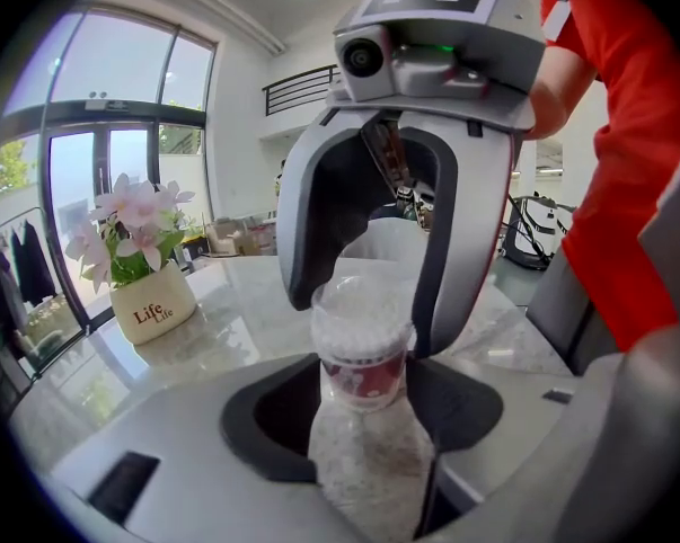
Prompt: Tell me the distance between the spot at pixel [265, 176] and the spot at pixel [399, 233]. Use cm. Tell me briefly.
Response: My estimate is 350 cm.

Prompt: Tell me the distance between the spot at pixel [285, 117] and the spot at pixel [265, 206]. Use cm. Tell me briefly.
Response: My estimate is 173 cm.

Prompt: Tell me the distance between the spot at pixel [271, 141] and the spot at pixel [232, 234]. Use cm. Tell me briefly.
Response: My estimate is 227 cm.

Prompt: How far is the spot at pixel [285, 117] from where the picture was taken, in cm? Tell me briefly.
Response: I'd say 238 cm.

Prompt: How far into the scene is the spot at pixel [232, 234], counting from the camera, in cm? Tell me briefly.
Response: I'd say 220 cm.

